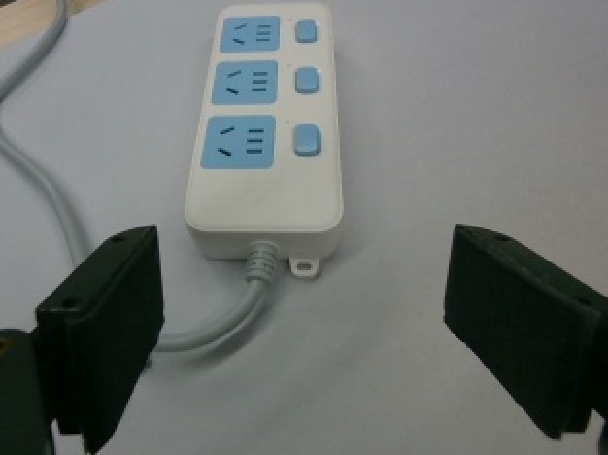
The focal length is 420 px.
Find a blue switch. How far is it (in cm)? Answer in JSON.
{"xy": [307, 72], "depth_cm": 22.6}
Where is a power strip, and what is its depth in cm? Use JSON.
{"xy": [265, 195], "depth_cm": 19.0}
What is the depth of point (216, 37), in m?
0.249
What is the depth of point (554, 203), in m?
0.214
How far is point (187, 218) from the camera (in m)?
0.186
